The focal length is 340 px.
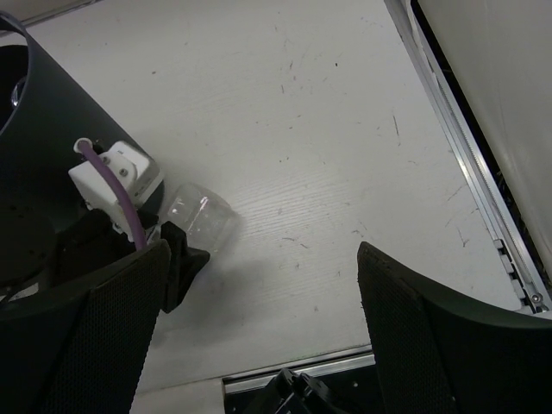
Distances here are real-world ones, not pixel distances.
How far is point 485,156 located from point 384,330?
0.433 meters

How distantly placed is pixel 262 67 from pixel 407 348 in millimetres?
509

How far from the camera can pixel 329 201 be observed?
1.438ft

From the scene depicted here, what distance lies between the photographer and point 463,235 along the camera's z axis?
0.395 m

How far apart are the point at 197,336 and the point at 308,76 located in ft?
1.296

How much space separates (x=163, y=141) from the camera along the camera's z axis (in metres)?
0.518

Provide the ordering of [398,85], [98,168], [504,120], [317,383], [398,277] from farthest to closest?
[398,85]
[504,120]
[317,383]
[98,168]
[398,277]

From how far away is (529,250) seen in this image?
399mm

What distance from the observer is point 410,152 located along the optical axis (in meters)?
0.437

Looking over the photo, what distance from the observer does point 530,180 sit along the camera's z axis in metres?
0.408

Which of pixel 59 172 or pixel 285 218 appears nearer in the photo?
pixel 59 172

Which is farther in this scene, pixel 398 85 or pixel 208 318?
pixel 398 85

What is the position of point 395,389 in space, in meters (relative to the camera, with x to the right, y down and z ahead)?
(0.036, 0.053, 0.100)

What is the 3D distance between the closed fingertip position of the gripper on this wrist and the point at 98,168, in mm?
159

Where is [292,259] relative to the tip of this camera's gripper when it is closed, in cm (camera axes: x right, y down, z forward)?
(2.7, 4.3, 27.6)

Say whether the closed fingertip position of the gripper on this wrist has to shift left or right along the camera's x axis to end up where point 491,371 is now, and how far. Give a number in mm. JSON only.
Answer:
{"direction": "right", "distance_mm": 43}

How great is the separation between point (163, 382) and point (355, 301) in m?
0.255

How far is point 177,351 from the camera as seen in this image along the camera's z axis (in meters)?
0.419

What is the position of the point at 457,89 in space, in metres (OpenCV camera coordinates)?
(0.273, -0.185, 0.503)

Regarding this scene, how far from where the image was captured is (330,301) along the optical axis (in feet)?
1.319

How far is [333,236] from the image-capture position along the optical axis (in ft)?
1.390

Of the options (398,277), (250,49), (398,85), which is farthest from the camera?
(250,49)

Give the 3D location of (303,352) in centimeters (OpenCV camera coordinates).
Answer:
(3.1, 16.3, 39.1)

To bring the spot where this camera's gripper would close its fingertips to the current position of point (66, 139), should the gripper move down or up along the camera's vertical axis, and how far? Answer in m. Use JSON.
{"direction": "up", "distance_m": 0.080}

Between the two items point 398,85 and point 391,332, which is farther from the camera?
point 398,85

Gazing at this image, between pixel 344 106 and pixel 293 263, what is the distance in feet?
0.760

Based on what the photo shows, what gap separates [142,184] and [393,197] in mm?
299
